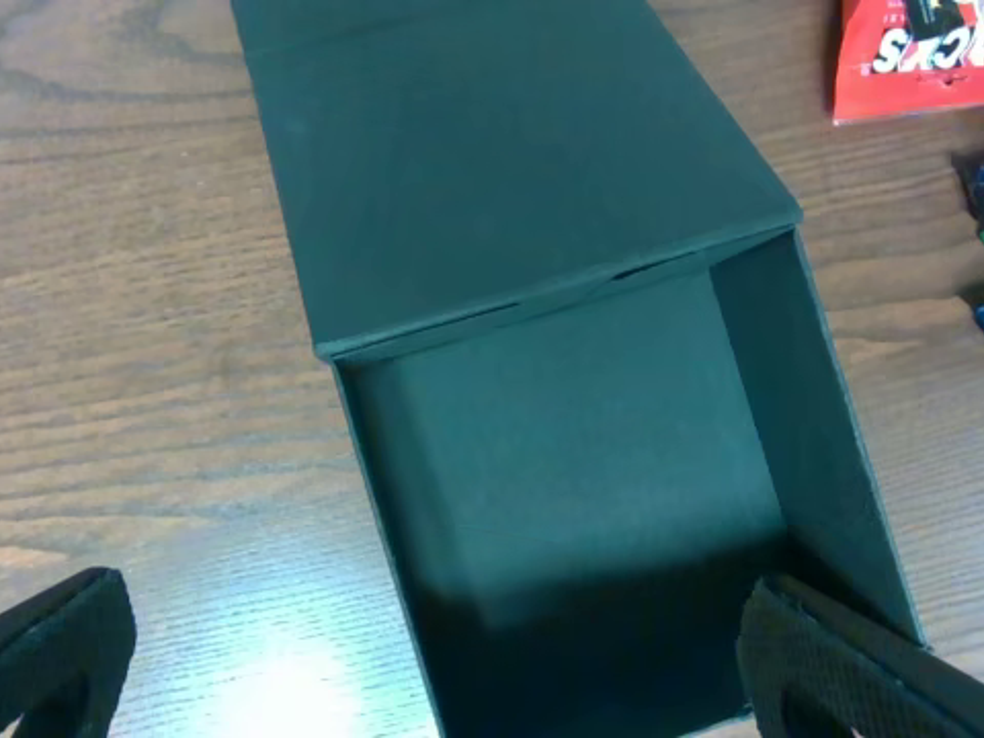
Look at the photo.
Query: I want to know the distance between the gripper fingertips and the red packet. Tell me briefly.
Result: That's about 402 mm.
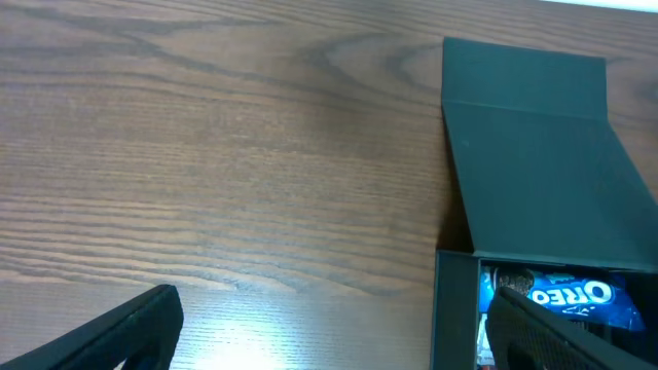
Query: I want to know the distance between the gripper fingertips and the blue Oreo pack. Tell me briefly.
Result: That's about 329 mm.
